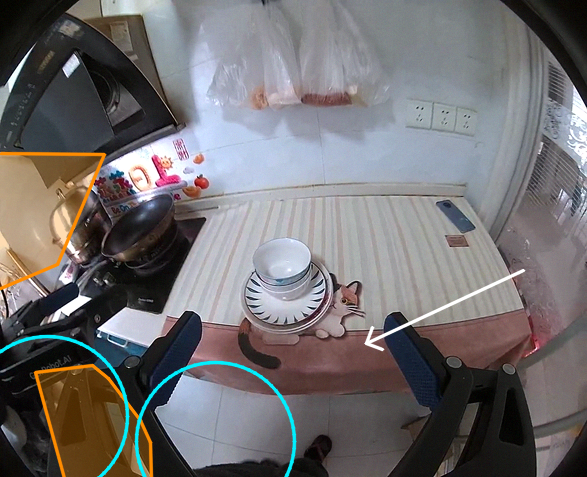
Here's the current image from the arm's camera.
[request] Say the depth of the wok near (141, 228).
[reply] 69.1 cm
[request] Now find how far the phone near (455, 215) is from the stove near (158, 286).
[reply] 97.2 cm
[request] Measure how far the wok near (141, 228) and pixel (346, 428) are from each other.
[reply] 126.2 cm
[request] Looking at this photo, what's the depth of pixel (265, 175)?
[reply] 73.6 cm
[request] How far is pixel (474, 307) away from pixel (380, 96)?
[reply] 57.5 cm
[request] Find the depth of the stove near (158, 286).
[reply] 59.2 cm
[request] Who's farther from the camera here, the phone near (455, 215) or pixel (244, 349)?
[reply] the phone near (455, 215)
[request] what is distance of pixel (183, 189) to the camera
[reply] 79.6 cm
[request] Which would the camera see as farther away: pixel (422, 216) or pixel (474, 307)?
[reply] pixel (422, 216)
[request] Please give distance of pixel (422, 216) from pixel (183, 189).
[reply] 86.8 cm
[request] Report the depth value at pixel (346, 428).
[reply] 82.3 cm
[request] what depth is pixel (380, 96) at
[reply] 45.2 cm
